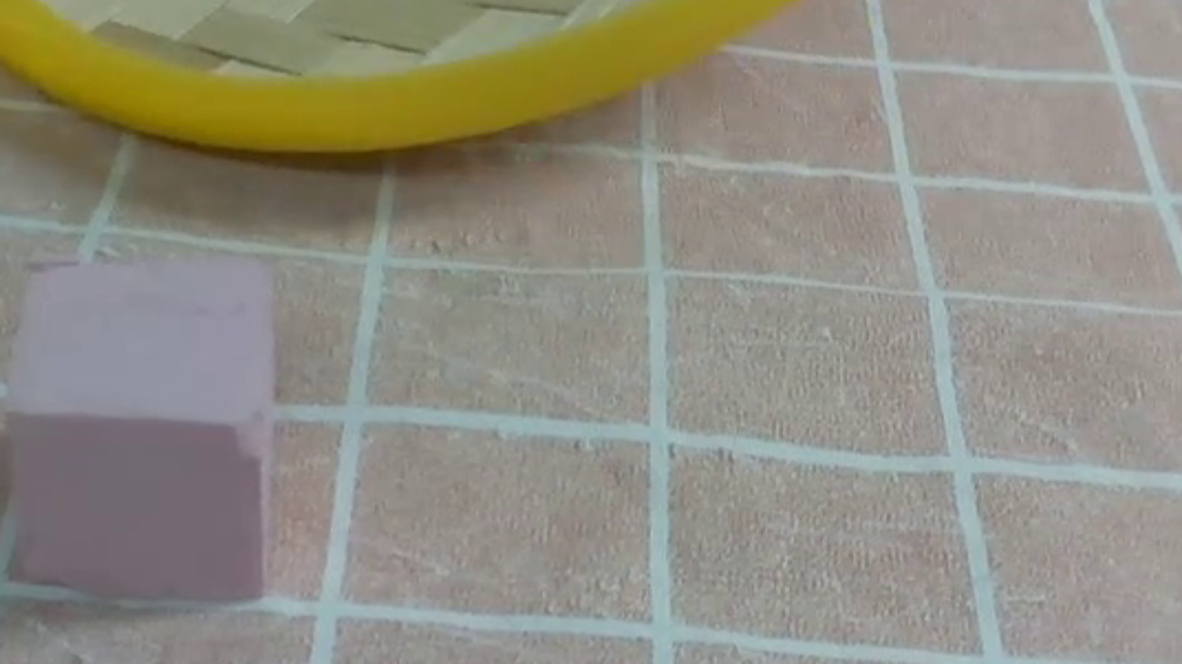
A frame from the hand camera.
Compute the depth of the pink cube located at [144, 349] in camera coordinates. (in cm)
27.2 centimetres or so.

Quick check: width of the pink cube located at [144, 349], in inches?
Roughly 1.4 inches.

